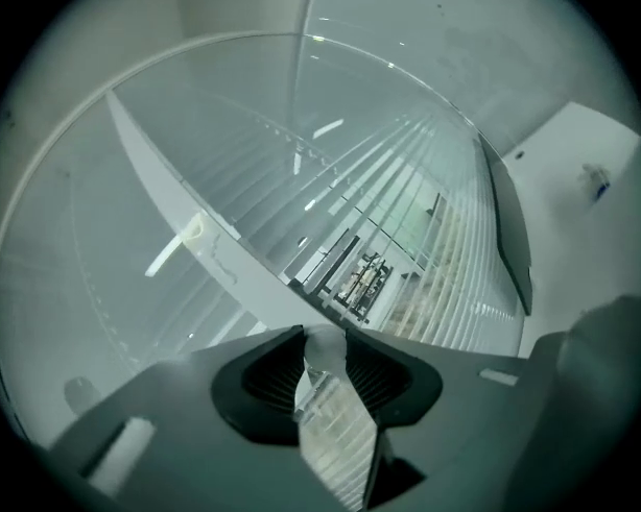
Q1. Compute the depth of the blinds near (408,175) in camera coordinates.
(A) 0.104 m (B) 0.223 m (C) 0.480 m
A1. (B) 0.223 m

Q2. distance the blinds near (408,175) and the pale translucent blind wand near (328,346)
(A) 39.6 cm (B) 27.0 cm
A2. (B) 27.0 cm

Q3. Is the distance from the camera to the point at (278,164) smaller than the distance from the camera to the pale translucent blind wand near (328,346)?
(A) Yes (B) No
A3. (B) No

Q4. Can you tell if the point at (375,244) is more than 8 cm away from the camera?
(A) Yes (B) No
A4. (A) Yes

